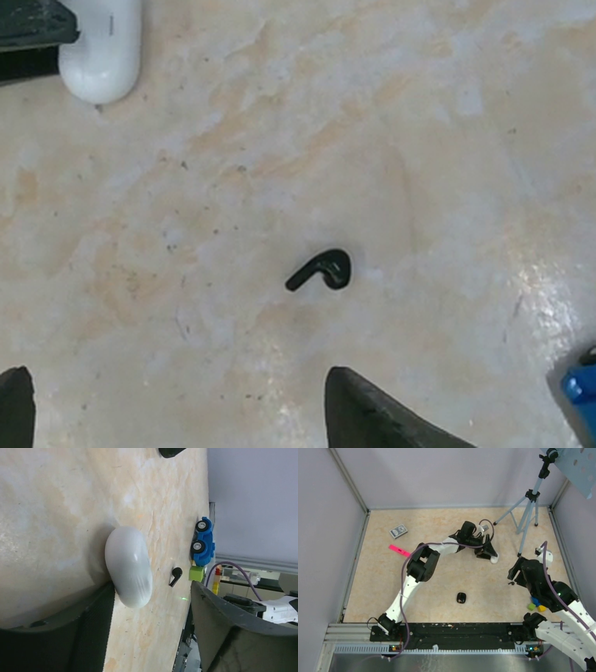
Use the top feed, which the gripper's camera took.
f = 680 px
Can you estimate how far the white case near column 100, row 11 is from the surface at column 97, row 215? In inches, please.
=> roughly 3.9 inches
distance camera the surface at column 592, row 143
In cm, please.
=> roughly 31.1 centimetres
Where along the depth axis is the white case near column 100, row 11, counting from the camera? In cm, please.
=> roughly 32.4 centimetres
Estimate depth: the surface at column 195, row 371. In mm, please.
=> roughly 322 millimetres
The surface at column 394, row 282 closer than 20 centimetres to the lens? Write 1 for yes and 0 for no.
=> 0
